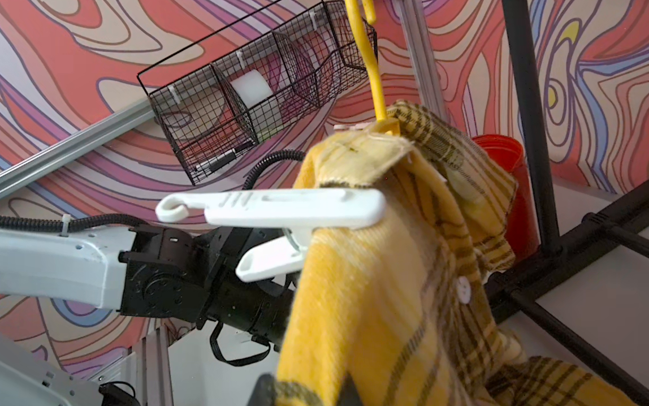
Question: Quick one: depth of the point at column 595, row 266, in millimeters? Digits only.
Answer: 525

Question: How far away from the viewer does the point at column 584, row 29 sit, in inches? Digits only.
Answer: 21.7

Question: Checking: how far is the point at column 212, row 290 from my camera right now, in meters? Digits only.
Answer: 0.373

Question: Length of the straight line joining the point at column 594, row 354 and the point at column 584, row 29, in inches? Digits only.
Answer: 16.4

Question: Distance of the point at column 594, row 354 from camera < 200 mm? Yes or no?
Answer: No.

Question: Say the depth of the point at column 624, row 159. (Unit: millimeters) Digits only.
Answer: 594

